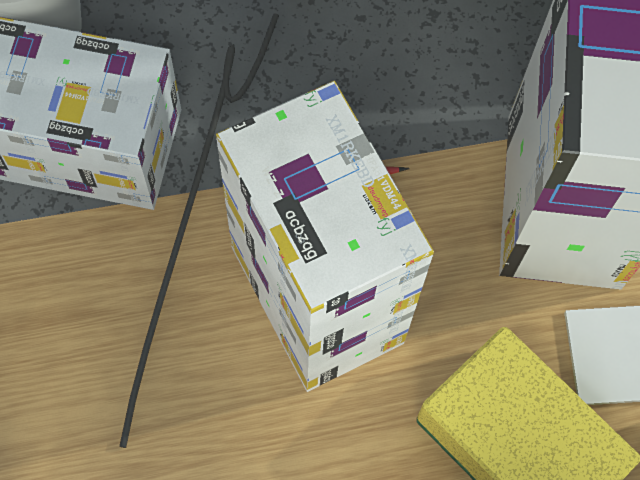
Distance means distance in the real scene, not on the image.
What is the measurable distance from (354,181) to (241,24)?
0.24 meters

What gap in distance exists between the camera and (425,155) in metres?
0.71

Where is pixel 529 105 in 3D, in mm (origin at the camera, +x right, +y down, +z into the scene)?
(113, -72, 634)

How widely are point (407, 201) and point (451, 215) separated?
27 millimetres

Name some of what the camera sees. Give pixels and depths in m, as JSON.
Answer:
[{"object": "box", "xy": [322, 233], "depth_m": 0.523}]

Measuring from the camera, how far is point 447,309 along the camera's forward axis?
0.67 metres

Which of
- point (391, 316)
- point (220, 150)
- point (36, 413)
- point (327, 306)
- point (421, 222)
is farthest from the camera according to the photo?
point (421, 222)

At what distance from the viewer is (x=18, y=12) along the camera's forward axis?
649 millimetres

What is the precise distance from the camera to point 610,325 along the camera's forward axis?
0.67 m

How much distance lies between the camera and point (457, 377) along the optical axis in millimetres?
617

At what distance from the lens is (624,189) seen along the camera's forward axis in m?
0.55

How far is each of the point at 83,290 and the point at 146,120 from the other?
11.1 cm

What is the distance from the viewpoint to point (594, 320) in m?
0.67

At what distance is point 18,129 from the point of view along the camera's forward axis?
0.62m

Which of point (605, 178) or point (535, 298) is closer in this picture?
point (605, 178)

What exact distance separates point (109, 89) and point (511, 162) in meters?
0.23

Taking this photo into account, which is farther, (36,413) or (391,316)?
(36,413)

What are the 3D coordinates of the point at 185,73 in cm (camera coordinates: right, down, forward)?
(-8.2, -10.2, 72.2)
